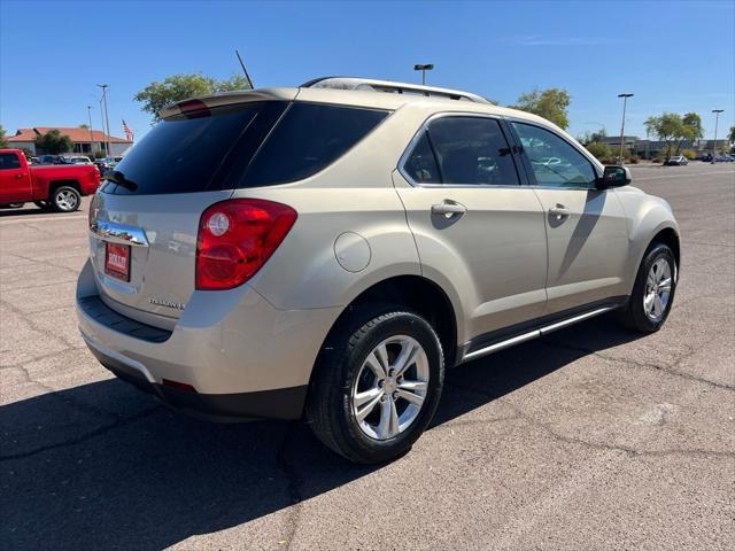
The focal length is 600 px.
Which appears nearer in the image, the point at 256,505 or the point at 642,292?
the point at 256,505

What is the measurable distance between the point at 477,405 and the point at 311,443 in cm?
110

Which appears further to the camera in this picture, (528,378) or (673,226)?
(673,226)

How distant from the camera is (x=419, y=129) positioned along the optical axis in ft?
10.7

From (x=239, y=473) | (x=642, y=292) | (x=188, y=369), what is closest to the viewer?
(x=188, y=369)

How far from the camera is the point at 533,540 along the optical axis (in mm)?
2480

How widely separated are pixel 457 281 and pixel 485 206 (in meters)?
0.51

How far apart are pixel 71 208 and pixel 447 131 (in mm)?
15817

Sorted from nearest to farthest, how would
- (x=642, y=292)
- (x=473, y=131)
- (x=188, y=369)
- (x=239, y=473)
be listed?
(x=188, y=369)
(x=239, y=473)
(x=473, y=131)
(x=642, y=292)

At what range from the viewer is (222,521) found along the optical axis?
2.62 m

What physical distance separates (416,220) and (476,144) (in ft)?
2.90

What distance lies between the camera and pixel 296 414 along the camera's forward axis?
9.05 ft

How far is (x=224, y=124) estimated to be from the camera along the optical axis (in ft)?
9.50

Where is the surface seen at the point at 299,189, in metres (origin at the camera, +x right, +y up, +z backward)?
(-0.31, 0.38, -2.68)

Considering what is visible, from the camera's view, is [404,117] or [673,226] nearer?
[404,117]

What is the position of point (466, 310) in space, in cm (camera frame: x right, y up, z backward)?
(55, -20, -336)

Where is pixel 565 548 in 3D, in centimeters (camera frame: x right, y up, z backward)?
(80, -110, -243)

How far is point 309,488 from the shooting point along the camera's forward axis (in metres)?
2.89

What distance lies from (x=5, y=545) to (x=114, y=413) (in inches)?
49.1

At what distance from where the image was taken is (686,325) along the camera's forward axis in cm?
545

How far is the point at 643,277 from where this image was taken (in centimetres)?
487

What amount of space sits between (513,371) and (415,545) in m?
2.15

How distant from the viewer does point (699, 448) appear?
321cm
